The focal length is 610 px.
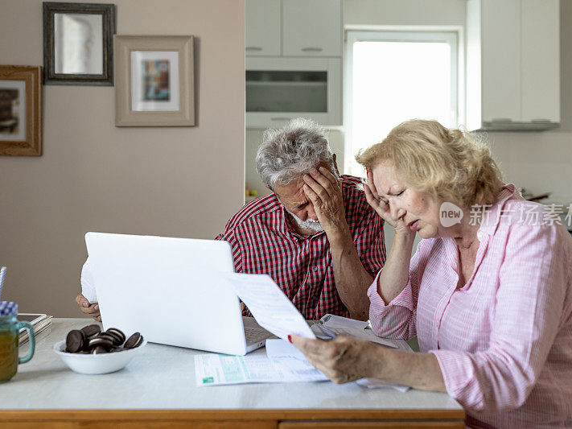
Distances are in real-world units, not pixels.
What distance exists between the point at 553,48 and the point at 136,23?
327cm

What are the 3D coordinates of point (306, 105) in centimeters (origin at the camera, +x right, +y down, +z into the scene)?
(15, -82, 454)

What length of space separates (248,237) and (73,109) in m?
1.33

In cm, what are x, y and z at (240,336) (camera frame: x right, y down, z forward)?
(-10, 26, 129)

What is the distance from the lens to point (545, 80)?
4593 millimetres

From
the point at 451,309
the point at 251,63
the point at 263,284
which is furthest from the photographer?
the point at 251,63

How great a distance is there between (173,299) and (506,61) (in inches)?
158

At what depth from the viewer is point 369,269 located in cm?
202

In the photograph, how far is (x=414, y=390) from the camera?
1086 millimetres

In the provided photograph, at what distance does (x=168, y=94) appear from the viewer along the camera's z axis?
2.88 meters

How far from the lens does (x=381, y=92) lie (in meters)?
5.14

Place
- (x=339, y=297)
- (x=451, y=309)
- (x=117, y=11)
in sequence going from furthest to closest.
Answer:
(x=117, y=11), (x=339, y=297), (x=451, y=309)

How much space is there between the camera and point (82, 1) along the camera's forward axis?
2.84m

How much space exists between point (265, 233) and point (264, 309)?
0.85 meters

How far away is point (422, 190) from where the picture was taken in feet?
4.42

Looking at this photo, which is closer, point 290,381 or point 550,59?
point 290,381

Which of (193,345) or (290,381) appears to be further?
(193,345)

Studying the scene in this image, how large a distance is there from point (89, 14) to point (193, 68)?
21.3 inches

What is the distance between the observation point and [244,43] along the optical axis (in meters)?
2.89

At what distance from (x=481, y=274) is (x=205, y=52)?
200 cm

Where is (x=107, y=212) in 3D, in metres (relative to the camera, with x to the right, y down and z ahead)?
(-0.85, -0.01, 2.92)

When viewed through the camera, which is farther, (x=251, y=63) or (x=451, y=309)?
(x=251, y=63)

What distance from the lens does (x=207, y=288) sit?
126 cm
